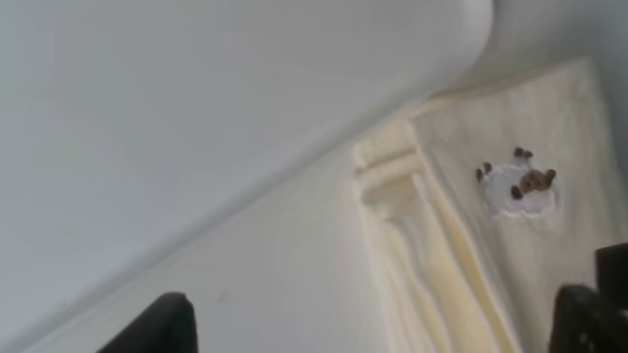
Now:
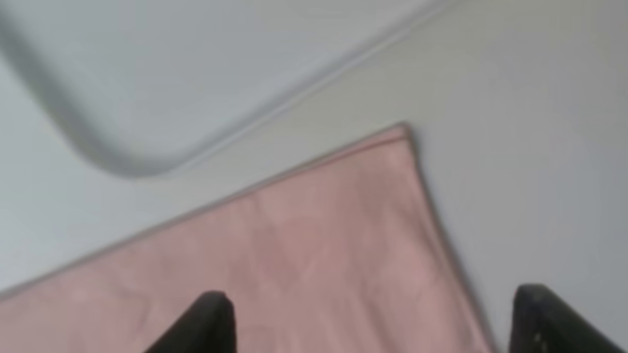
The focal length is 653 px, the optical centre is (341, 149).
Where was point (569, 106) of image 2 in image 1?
[292, 348]
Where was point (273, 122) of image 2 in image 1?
out of view
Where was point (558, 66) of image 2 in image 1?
[277, 306]
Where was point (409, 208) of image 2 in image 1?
out of view
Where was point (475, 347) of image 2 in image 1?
out of view
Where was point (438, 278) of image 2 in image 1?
out of view
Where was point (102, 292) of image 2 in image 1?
out of view
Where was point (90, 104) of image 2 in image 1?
out of view
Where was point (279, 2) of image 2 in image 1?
out of view
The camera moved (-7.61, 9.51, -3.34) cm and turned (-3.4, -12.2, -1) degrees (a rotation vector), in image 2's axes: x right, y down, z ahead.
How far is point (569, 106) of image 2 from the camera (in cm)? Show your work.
Same point in image 1: (292, 348)
Lens distortion: small
Corrected for the turn = (292, 348) rotated by (3.4, 12.2, 1) degrees = (428, 308)
Shift in y = 308 - 106 = 202 px
Pixels from centre = 308 - 149 = 159 px
Depth = (focal length * move down - pixels from centre * move ahead) / shift = (653 * 9.51 - 159 * (-3.34)) / 202 = (6210.03 - (-531.06)) / 202 = 6741.09 / 202 = 33.4 cm
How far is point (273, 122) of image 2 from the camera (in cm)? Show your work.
Same point in image 1: out of view, so can't triangulate
Depth ~ 31.4 cm
